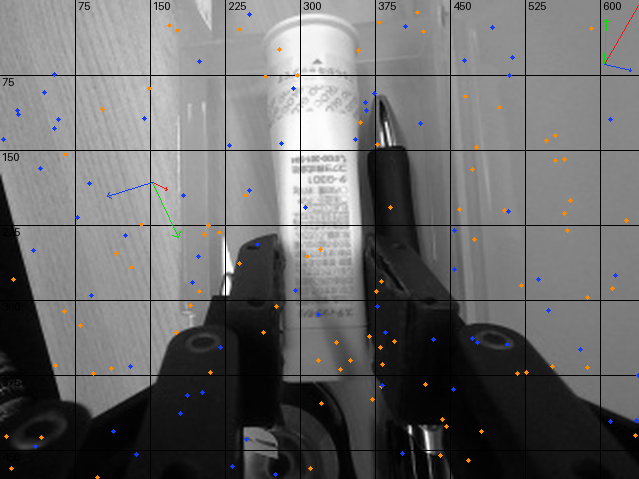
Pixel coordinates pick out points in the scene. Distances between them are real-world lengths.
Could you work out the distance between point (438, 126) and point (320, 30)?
About 52 millimetres
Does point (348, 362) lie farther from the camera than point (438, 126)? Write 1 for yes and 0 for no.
0
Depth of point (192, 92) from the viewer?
About 136 millimetres
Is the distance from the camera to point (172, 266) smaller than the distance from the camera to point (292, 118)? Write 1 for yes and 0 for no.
0
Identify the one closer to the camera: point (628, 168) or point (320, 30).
Point (320, 30)
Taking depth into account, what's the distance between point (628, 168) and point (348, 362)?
About 99 millimetres
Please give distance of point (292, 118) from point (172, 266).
About 65 millimetres
